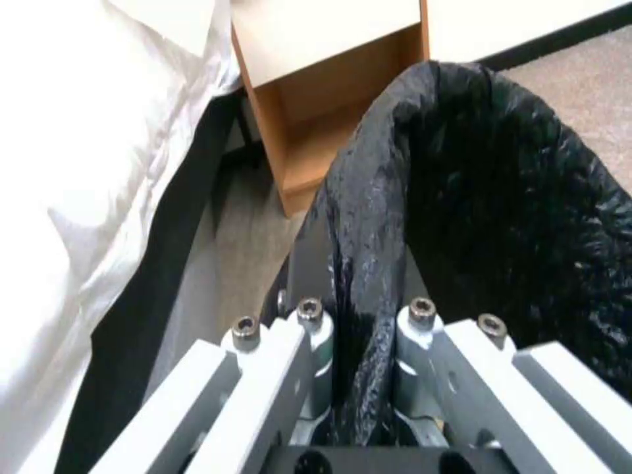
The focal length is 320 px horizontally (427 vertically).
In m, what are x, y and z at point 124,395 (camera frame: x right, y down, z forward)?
(-0.206, 0.130, 0.345)

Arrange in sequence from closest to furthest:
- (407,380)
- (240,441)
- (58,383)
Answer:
(240,441) → (407,380) → (58,383)

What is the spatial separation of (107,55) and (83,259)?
16.7 centimetres

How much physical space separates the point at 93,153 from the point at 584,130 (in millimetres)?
948

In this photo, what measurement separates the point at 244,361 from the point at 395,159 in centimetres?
7.9

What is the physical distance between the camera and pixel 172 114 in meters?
0.42

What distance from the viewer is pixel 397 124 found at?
0.14m

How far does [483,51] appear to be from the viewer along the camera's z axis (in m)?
0.99

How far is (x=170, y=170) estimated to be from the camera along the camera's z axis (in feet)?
1.41

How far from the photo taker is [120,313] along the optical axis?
352 millimetres

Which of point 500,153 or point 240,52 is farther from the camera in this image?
point 240,52

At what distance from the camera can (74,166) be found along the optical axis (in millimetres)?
253

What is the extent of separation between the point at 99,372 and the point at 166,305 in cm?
13.7

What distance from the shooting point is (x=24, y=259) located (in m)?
0.20

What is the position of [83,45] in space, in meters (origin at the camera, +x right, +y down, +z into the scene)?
(-0.213, -0.132, 0.294)

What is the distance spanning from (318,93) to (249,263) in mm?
475

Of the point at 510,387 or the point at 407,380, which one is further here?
the point at 407,380

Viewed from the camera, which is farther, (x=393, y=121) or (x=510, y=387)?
(x=393, y=121)

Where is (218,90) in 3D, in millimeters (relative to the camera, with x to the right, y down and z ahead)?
(-202, -228, 673)

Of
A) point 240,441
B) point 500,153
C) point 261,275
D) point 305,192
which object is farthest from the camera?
point 305,192

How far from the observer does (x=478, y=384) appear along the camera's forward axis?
7.0cm

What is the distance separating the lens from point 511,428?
61 millimetres

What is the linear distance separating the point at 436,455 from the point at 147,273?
42.4 cm
